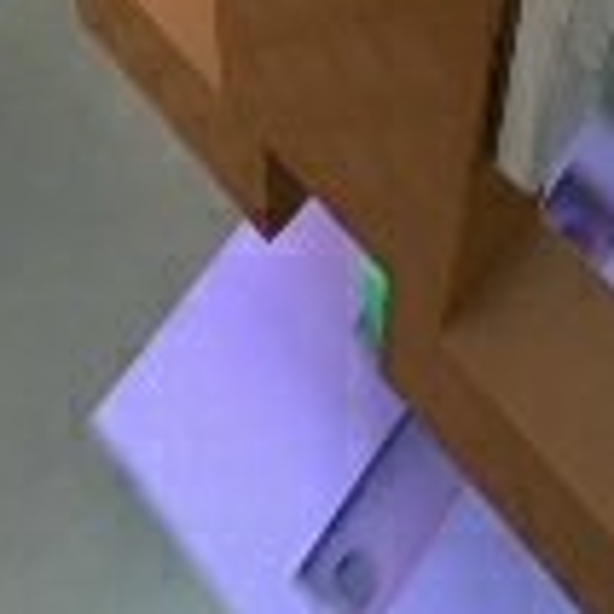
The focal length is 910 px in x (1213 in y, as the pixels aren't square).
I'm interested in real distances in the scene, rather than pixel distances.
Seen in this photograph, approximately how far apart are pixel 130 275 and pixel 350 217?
12.51 inches

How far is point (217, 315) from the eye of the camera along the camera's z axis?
40.0 centimetres

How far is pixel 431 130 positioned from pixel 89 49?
40.6cm

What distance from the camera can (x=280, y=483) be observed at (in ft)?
1.247

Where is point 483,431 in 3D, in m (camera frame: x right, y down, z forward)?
(0.032, 0.017, 0.167)

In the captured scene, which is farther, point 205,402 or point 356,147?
point 205,402

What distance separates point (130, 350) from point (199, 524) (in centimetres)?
10.3

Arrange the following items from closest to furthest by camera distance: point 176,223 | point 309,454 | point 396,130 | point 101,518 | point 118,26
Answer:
1. point 396,130
2. point 118,26
3. point 309,454
4. point 101,518
5. point 176,223

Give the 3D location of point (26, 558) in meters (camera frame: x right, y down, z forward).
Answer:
(-0.130, 0.087, 0.436)

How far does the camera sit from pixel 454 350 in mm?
164

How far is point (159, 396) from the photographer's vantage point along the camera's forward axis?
0.393 meters

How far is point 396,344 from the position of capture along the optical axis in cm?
17.6

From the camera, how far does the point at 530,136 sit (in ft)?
0.400

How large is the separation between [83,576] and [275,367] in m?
0.122

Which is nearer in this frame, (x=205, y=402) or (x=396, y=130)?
(x=396, y=130)

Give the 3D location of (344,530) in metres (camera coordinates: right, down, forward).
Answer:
(0.016, 0.070, 0.392)

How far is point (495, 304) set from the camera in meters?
0.168

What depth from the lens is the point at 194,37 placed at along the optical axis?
0.193m

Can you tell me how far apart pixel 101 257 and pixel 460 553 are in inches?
8.56

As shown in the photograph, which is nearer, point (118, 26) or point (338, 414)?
point (118, 26)

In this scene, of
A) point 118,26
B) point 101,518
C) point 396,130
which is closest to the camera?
point 396,130

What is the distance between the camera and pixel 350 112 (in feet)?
0.480

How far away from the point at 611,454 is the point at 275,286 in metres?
0.254
